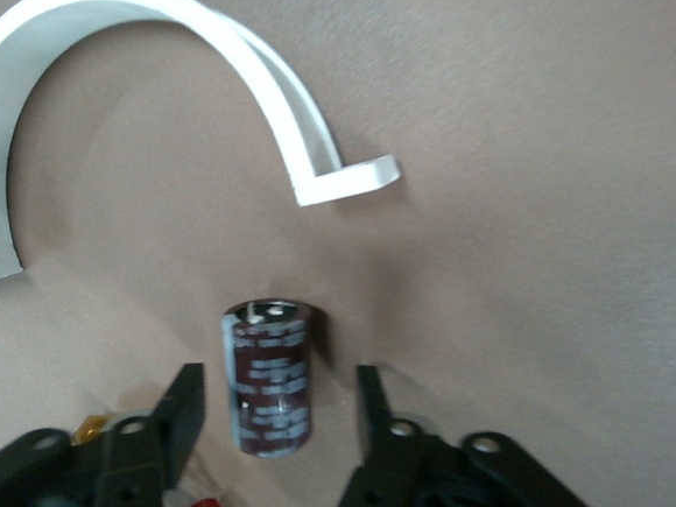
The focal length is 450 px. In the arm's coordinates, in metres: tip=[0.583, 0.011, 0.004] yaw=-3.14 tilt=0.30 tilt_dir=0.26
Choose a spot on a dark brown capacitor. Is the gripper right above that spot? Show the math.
Dark brown capacitor: pixel (270, 386)
Where the gripper would land: (278, 403)
Offset right in the image: about 0.004 m
Offset up in the image: about 0.015 m
Image right, in the arm's axes = (cos(yaw), sin(yaw)) = (cos(-3.14), sin(-3.14)) = (-1.000, -0.002)
Image up, in the arm's axes = (-sin(yaw), cos(yaw)) = (0.002, -1.000)
Move = offset right * image right + offset up * image up = 0.004 * (-1.000, -0.002) + 0.015 * (0.002, -1.000) = (-0.004, -0.015) m
Target = tip + move = (0.583, 0.011) + (-0.004, -0.015) = (0.579, -0.004) m
Length of the move = sqrt((-0.004)^2 + (-0.015)^2) = 0.016 m
Lined up (within 0.02 m)? 0.016 < 0.02, so yes
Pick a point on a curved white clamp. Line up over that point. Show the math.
Curved white clamp: pixel (61, 23)
Where the gripper would land: (278, 403)
Offset right in the image: about -0.077 m
Offset up in the image: about 0.136 m
Image right, in the arm's axes = (cos(yaw), sin(yaw)) = (cos(-3.14), sin(-3.14)) = (-1.000, -0.002)
Image up, in the arm's axes = (-sin(yaw), cos(yaw)) = (0.002, -1.000)
Move = offset right * image right + offset up * image up = -0.077 * (-1.000, -0.002) + 0.136 * (0.002, -1.000) = (0.077, -0.136) m
Target = tip + move = (0.583, 0.011) + (0.077, -0.136) = (0.660, -0.125) m
Length of the move = sqrt(0.077^2 + (-0.136)^2) = 0.156 m
Lined up to begin with (within 0.02 m)? 0.156 >= 0.02, so no
